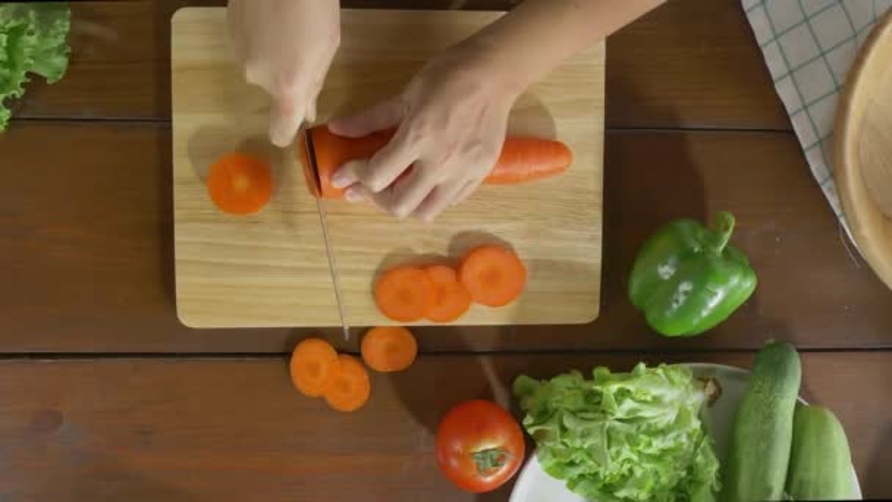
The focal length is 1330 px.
1. The red tomato near (480, 446) to the pile of carrot slices near (451, 286), how far?
12.1 centimetres
2. Distance of the green bell pepper near (690, 276) relative to the carrot slice near (493, 275)?
14.5 centimetres
3. What's the depth of the carrot slice near (493, 275) in this frame?
99.5 centimetres
4. What distance is the spot at (143, 330) from the camera at?
100.0 centimetres
5. How far would I have to move to get from the orange carrot near (505, 169) to the knife near (326, 232) in a straight line?
14.1 centimetres
6. Depth estimate for the orange carrot near (505, 169), please.
98.1 centimetres
7. What distance separates the pile of carrot slices near (451, 286) from the camera?
99.5 centimetres
